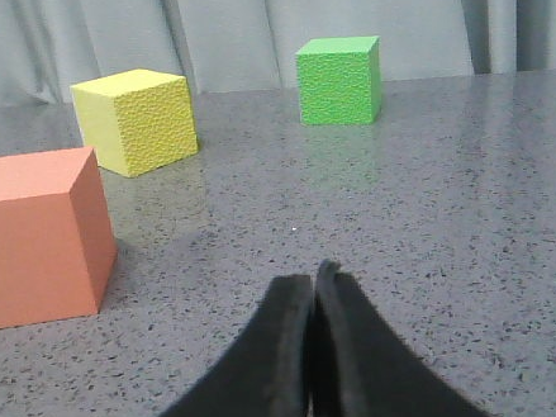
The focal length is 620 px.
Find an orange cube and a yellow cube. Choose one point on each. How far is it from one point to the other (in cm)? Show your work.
Orange cube: pixel (19, 227), depth ≈ 26.5 cm
Yellow cube: pixel (134, 113), depth ≈ 43.2 cm
Offset across the image ≈ 6.4 cm
Depth offset = 43.2 − 26.5 = 16.7 cm
Distance = √(offset across the image² + depth offset²) = √(6.4² + 16.7²) = 17.9 cm
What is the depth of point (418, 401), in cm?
7.4
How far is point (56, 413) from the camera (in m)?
0.23
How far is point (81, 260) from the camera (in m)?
0.28
